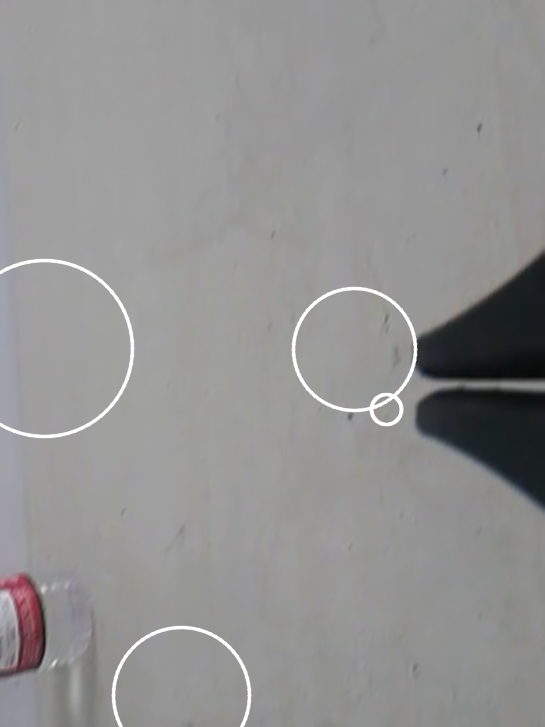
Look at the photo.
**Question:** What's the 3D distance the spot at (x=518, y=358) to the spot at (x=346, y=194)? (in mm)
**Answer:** 295 millimeters

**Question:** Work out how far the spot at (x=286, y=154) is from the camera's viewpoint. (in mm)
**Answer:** 407 millimeters

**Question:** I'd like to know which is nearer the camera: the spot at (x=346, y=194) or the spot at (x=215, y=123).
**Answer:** the spot at (x=346, y=194)

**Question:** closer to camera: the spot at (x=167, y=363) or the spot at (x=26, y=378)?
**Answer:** the spot at (x=167, y=363)

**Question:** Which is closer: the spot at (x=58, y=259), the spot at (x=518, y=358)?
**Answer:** the spot at (x=518, y=358)

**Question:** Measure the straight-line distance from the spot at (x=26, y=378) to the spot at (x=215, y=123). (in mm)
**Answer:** 306 millimeters

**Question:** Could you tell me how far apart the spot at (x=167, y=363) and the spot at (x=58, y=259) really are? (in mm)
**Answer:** 169 millimeters

